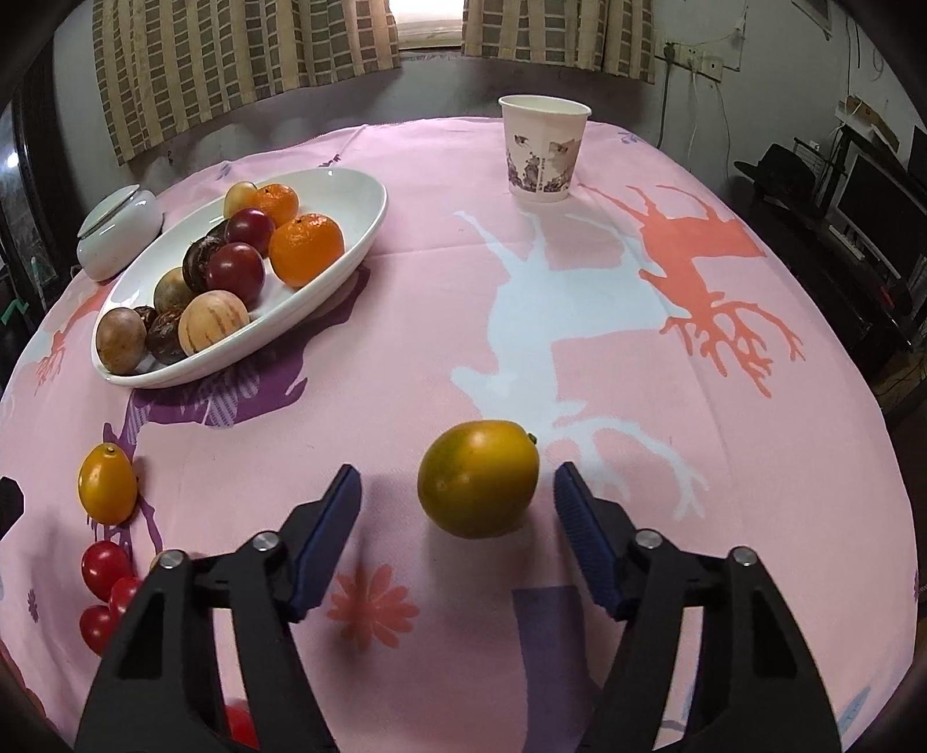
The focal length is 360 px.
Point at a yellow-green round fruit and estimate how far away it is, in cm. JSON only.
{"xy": [478, 487], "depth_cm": 10.0}
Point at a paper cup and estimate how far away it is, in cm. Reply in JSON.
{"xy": [542, 148], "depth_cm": 22.0}
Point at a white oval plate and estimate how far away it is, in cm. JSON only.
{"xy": [360, 192], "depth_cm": 24.3}
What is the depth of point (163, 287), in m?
0.177
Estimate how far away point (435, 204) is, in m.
0.261
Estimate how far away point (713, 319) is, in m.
0.167
